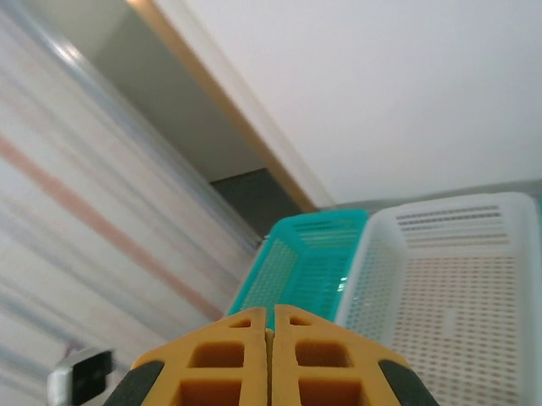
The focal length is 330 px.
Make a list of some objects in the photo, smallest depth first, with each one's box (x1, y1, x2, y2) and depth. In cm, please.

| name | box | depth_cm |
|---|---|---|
| white plastic basket | [335, 193, 542, 406] | 55.7 |
| striped curtain | [0, 10, 254, 406] | 77.3 |
| teal plastic basket | [229, 210, 368, 328] | 83.4 |

